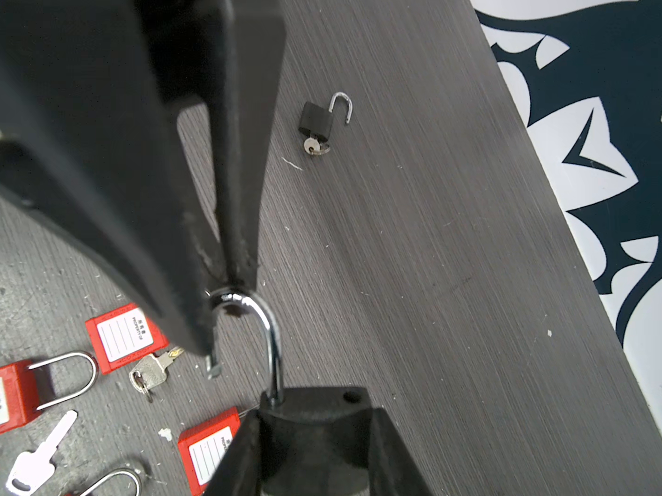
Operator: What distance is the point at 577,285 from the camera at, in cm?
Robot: ~43.1 centimetres
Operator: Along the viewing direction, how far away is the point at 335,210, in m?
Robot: ~0.323 metres
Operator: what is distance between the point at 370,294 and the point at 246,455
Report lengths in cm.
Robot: ~25.4 centimetres
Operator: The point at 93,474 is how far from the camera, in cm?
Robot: ~22.1 centimetres
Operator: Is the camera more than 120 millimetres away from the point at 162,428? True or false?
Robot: true
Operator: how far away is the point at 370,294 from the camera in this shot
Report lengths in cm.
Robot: ~32.2 centimetres
